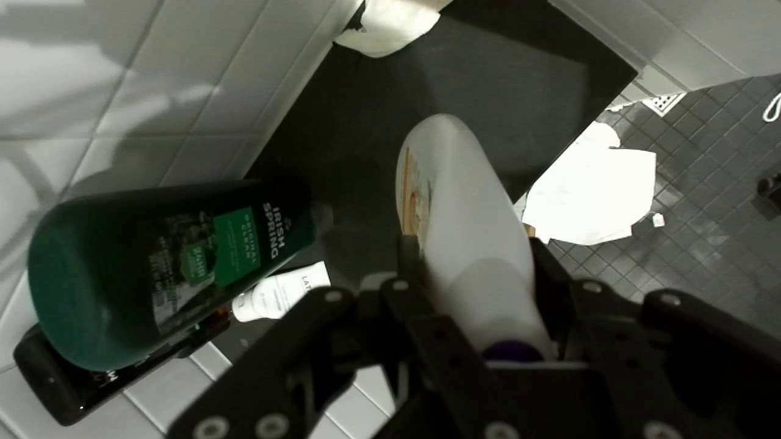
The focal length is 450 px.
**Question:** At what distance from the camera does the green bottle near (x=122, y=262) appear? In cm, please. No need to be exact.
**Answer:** The green bottle near (x=122, y=262) sits about 22 centimeters away.

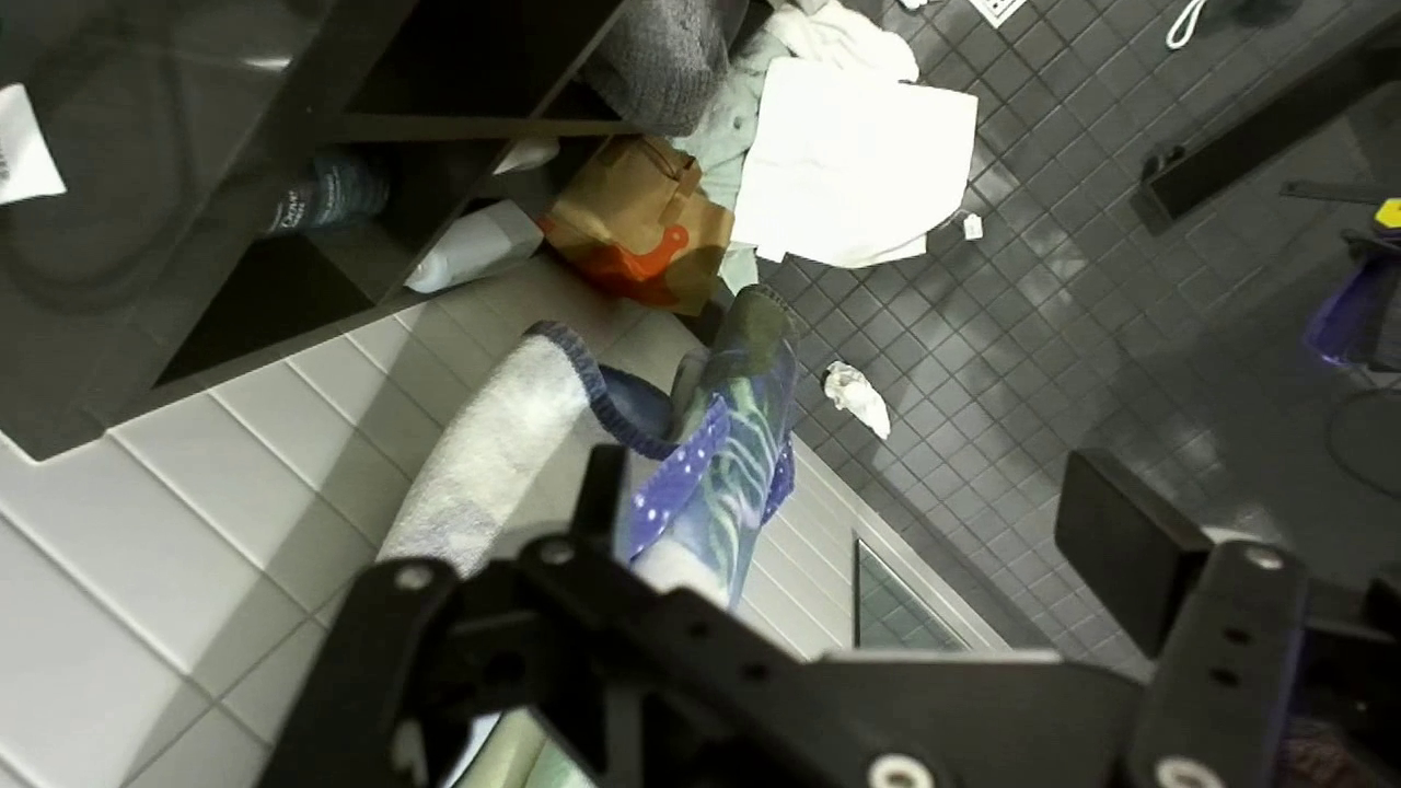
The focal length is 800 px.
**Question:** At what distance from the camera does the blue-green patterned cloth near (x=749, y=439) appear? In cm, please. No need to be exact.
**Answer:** The blue-green patterned cloth near (x=749, y=439) sits about 57 centimeters away.

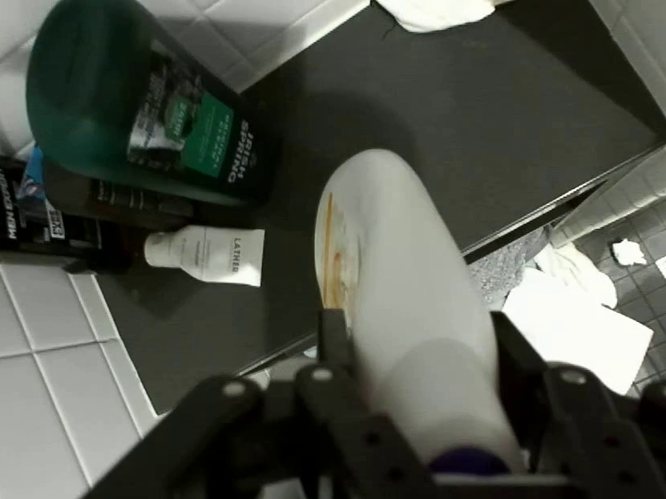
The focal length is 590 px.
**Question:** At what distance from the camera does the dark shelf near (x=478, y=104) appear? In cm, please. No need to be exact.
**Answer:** The dark shelf near (x=478, y=104) sits about 44 centimeters away.

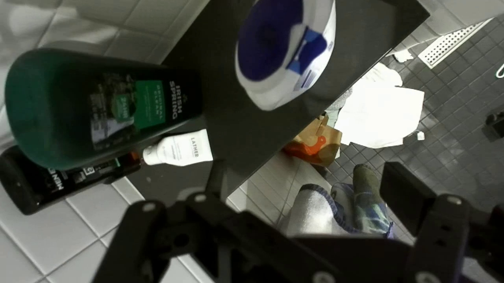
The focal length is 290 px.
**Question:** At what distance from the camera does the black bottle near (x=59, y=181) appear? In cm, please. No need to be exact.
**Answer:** The black bottle near (x=59, y=181) sits about 33 centimeters away.

